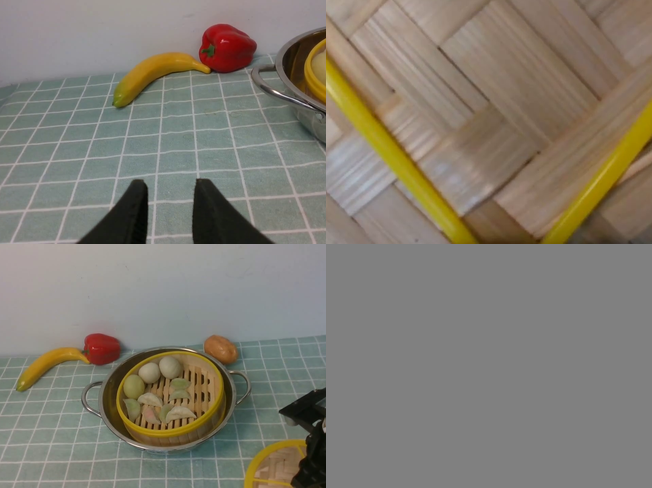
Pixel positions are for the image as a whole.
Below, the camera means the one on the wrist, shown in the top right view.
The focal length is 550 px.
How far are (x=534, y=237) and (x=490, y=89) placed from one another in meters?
0.035

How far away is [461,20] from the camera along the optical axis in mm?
111

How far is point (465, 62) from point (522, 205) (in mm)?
33

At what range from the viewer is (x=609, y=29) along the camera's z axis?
109 millimetres

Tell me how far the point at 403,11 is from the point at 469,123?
26 millimetres

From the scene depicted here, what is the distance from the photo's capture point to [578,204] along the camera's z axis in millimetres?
115

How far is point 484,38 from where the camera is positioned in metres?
0.112

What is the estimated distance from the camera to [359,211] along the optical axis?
12.5 centimetres

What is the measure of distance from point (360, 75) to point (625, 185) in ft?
0.201

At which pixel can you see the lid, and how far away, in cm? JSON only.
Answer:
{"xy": [496, 70], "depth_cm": 11.3}

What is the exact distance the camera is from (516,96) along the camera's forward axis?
11.4 centimetres

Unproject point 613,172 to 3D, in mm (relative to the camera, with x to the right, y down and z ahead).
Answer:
(26, 10, 113)

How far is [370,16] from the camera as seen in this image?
113 millimetres

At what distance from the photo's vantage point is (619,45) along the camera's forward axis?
0.110 m

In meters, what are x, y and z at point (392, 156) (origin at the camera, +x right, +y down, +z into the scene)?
(-0.021, 0.007, 0.118)
